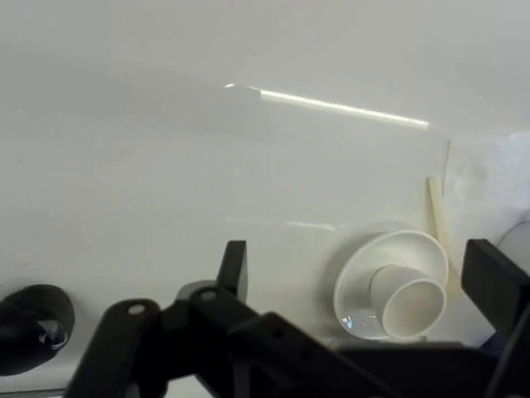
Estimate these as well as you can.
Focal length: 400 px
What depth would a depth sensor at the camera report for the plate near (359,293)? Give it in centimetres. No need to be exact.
38 cm

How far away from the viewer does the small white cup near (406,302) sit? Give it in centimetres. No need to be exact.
34 cm

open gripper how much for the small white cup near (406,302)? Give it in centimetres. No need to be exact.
7 cm

